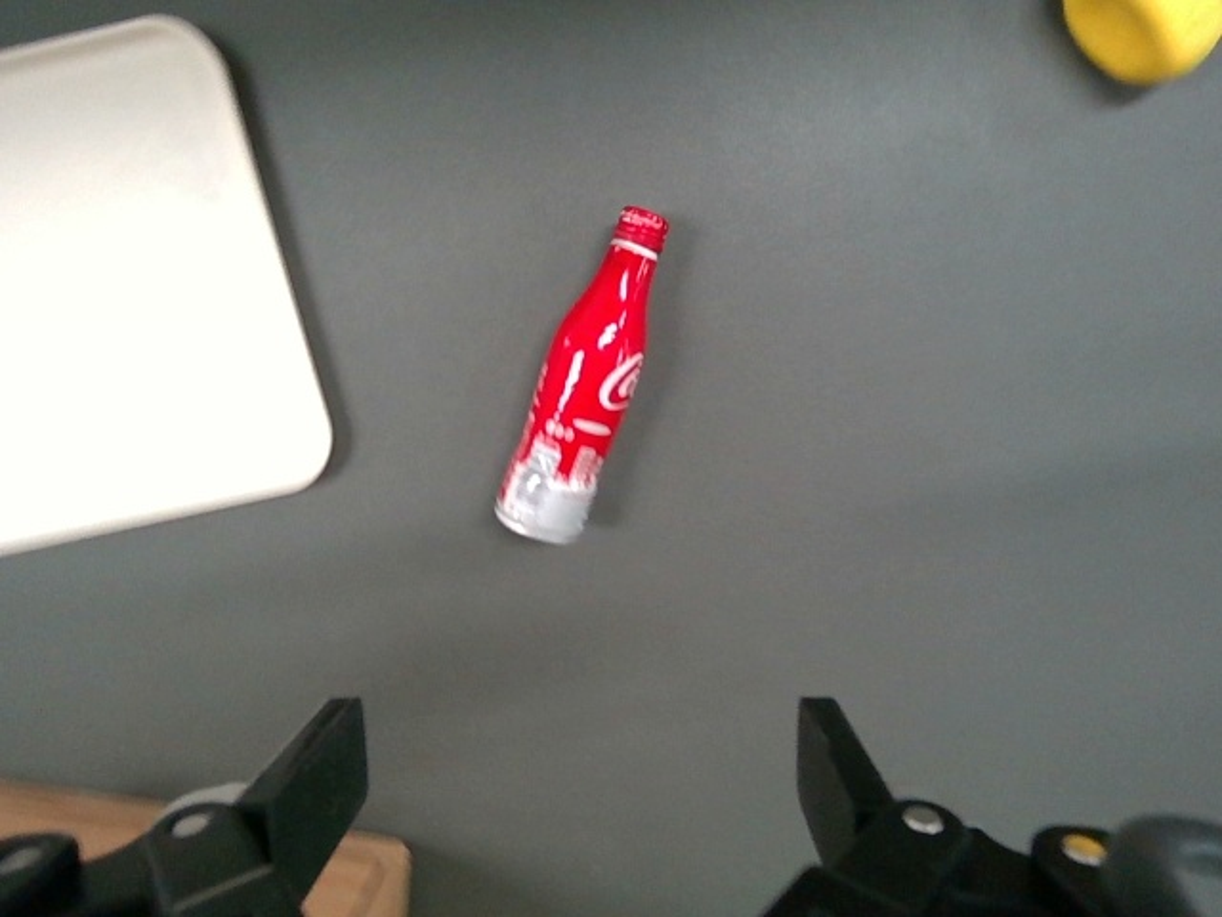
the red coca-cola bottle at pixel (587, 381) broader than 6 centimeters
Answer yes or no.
No
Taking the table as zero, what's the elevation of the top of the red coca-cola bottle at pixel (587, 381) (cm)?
5.2
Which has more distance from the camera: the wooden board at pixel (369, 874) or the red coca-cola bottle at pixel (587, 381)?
wooden board
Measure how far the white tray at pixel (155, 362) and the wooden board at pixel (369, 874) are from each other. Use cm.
35.0
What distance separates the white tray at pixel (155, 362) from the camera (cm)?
44.1
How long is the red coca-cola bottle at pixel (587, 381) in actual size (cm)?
18.6
